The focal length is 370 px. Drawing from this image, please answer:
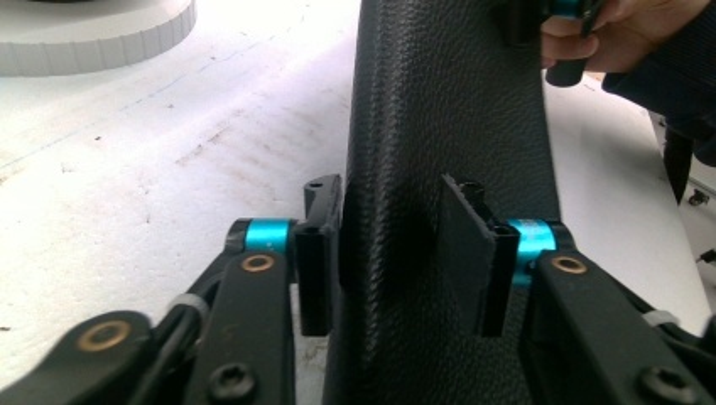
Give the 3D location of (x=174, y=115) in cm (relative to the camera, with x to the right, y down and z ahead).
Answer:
(-8.5, -4.0, 16.9)

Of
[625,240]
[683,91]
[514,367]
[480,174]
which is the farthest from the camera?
[683,91]

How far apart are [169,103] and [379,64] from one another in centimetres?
10.6

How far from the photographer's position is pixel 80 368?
0.047 metres

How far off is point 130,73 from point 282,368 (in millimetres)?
185

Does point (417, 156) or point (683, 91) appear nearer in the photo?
point (417, 156)

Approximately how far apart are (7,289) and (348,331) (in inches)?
3.91

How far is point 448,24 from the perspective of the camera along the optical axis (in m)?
0.147

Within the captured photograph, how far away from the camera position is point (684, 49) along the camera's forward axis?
235 mm

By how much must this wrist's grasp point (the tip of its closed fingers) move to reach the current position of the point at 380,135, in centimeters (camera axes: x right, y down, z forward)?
(-0.3, -2.8, 0.1)

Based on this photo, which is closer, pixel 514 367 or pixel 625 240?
pixel 514 367

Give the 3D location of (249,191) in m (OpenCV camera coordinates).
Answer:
(-0.046, -0.005, 0.154)

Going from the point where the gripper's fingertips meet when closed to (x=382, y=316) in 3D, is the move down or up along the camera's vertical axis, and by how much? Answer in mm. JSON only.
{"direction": "down", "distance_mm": 22}

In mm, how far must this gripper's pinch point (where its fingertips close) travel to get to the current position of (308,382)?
55

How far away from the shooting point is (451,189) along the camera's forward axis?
95mm

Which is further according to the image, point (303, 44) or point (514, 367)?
point (303, 44)

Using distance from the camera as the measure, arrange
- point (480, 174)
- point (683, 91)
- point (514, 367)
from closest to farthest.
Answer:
point (514, 367)
point (480, 174)
point (683, 91)

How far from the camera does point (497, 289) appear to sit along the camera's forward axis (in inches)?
2.96

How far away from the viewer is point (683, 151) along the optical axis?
11.71 inches

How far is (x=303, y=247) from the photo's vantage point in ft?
0.245

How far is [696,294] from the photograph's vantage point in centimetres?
20.5

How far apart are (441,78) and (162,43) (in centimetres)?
15.1

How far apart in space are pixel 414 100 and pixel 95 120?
13.2 centimetres

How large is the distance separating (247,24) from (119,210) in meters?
0.163

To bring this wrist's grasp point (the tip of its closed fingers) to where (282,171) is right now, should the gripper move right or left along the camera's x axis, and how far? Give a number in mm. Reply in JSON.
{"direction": "left", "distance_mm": 44}

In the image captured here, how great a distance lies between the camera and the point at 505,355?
10.0cm

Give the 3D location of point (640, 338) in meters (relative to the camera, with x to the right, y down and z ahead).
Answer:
(0.040, 0.019, 0.052)
